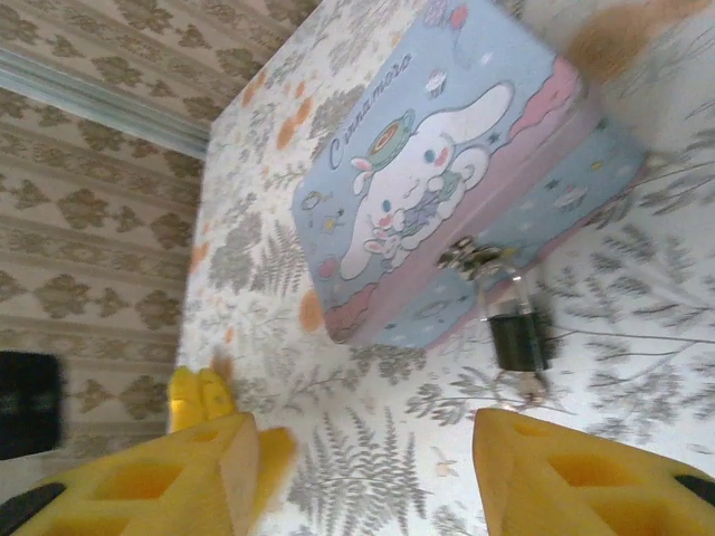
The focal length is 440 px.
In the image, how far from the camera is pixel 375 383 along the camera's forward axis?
31.8cm

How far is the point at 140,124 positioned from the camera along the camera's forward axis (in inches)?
29.85

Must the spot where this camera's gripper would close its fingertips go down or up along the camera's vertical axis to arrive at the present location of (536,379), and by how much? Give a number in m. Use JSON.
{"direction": "down", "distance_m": 0.023}

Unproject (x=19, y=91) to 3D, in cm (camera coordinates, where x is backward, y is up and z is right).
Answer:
(-65.9, 27.0, -52.1)

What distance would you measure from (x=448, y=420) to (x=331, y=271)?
0.375 ft

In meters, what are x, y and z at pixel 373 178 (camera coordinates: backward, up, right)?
(-0.246, 0.050, 0.007)

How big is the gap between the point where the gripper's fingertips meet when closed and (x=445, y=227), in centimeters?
12.3

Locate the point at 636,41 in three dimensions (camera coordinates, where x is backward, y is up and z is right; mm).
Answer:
(-222, 116, 142)

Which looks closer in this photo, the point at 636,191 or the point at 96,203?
the point at 636,191

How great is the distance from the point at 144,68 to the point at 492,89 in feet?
2.159

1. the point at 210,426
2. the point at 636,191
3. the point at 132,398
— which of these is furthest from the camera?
the point at 132,398

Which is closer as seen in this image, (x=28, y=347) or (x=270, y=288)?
(x=270, y=288)

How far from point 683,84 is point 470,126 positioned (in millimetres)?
103

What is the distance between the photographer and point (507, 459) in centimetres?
7.4

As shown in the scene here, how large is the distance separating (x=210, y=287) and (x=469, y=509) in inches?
18.62

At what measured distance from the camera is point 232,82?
27.19 inches

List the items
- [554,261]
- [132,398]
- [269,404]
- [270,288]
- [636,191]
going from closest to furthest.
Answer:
1. [636,191]
2. [554,261]
3. [269,404]
4. [270,288]
5. [132,398]

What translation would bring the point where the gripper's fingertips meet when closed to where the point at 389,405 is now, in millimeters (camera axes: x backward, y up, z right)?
(-210, -61, 19)

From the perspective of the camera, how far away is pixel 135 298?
28.12 inches

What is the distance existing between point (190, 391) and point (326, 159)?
0.317 m

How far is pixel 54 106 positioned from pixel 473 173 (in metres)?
0.767

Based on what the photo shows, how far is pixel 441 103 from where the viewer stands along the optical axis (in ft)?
0.705

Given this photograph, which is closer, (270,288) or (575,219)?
(575,219)

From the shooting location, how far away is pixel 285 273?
45.4cm

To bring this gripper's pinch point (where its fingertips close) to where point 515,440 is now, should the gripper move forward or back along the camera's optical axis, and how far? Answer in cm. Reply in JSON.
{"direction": "back", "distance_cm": 1.9}

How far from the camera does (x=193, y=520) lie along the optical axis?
0.061 metres

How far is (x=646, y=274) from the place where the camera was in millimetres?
197
